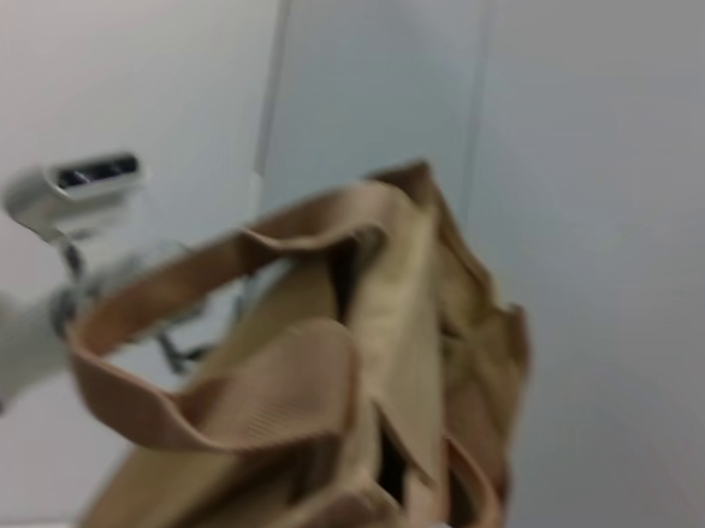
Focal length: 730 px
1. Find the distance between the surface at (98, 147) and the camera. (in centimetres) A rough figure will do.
Maybe 92 cm.
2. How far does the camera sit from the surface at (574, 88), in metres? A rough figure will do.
It's 0.74 m away.
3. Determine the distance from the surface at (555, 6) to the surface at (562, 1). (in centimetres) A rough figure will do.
I'd say 1 cm.
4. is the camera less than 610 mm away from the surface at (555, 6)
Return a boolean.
false
